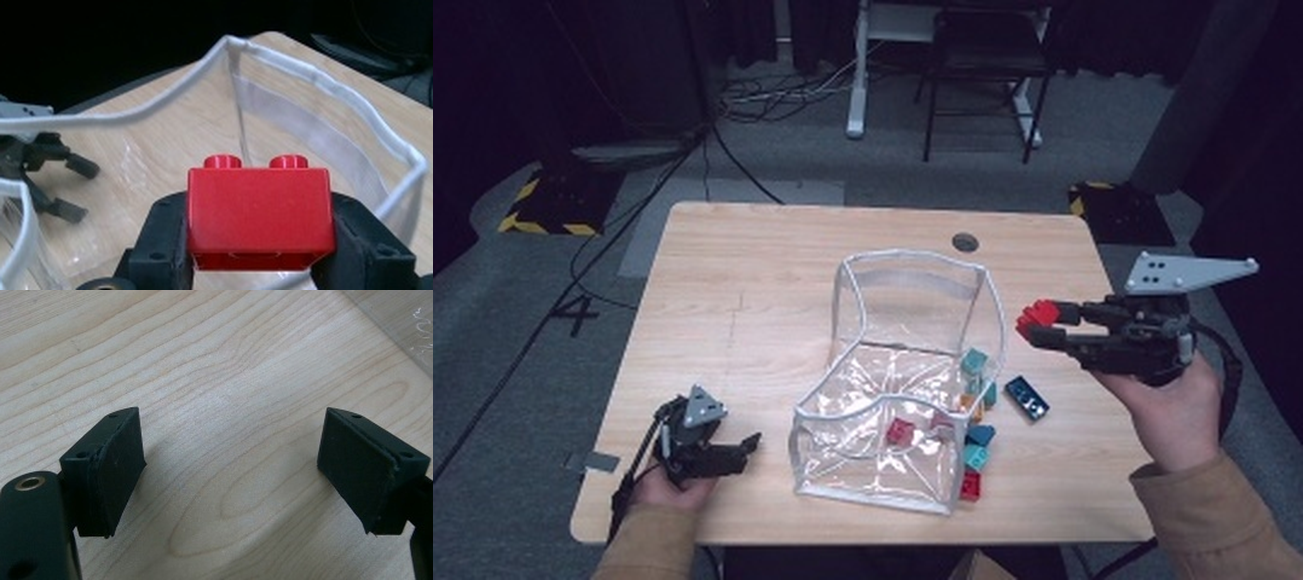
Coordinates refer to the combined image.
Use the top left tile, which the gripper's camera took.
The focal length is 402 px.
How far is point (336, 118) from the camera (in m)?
0.297
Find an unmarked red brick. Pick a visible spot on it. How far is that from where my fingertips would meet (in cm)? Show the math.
Where the fingertips would meet: pixel (249, 217), depth ≈ 11.2 cm
Unmarked red brick: pixel (256, 215), depth ≈ 9.1 cm
Forward = object depth − fingertip depth = 9.1 − 11.2 = -2.1 cm
Right of the fingertips ≈ 0.0 cm
Down from the fingertips ≈ -0.2 cm
Total distance = √(forward² + right² + down²) = √((-2.1)² + 0.0² + (-0.2)²) = 2.1 cm
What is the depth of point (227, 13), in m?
1.648
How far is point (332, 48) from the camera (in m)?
1.803
